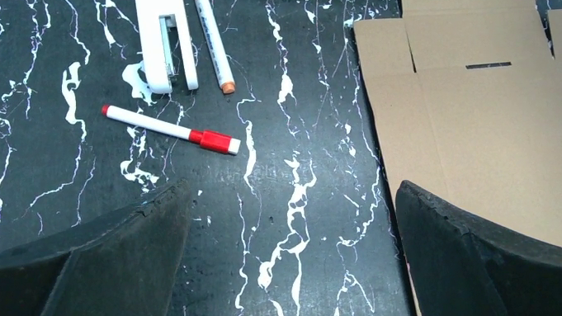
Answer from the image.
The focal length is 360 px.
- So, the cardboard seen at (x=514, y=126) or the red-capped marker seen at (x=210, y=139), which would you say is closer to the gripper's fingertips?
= red-capped marker
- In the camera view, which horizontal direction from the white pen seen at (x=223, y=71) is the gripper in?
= right
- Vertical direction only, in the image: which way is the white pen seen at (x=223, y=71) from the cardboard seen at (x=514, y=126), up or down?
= up
